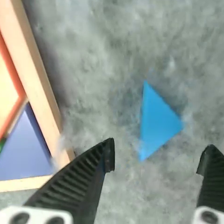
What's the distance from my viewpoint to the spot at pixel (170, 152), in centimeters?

13 cm

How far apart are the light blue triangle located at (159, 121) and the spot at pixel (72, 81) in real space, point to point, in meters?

0.05 m

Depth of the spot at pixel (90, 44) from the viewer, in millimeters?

104 mm

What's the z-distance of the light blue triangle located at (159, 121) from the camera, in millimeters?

114 mm

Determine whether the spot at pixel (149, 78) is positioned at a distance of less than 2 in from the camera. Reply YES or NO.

NO

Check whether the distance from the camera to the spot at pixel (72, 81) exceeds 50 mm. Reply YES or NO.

YES

